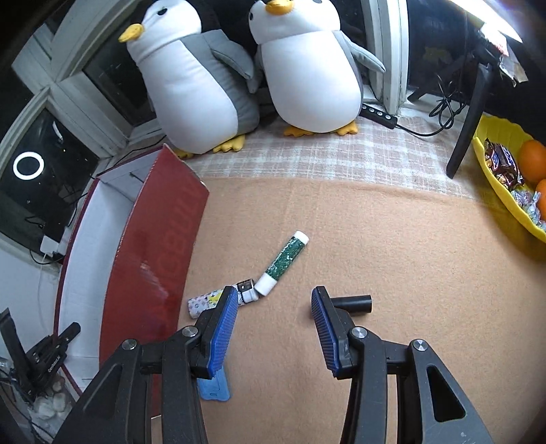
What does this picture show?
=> A gripper with blue fingers is above a brown tabletop with a few small cylindrical items, a red box with a white interior, two plush penguins and a yellow basket holding orange fruit and wrapped sweets.
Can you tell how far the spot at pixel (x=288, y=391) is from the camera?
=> 0.161 m
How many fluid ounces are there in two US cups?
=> 16 fluid ounces
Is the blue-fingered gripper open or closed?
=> Open
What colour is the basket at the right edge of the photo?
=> Yellow
